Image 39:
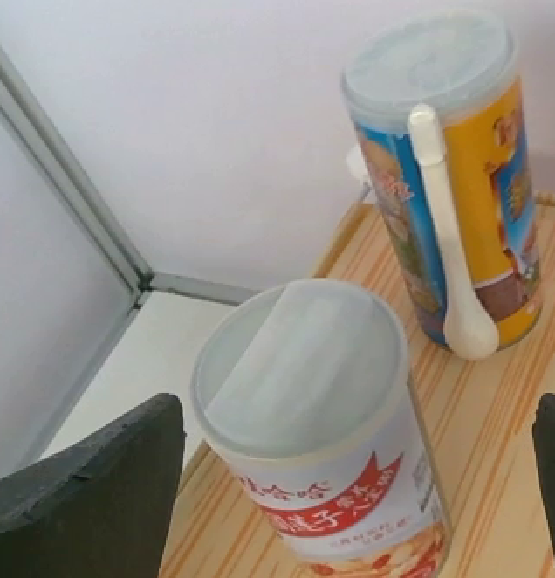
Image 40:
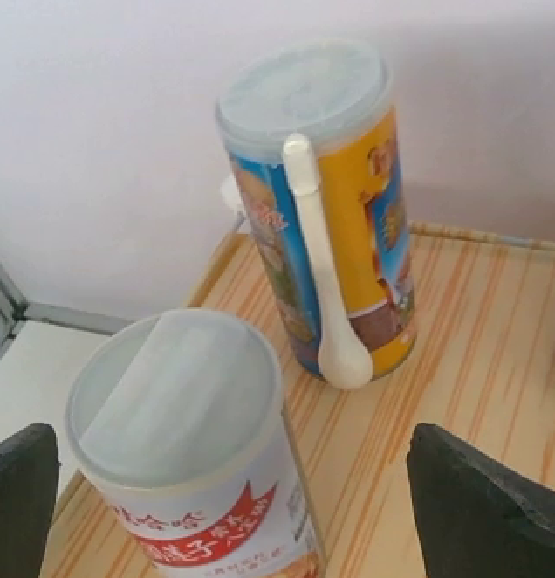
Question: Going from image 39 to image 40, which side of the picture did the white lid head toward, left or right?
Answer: left

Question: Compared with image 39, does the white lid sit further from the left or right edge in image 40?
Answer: right

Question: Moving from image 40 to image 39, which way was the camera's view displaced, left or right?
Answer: left

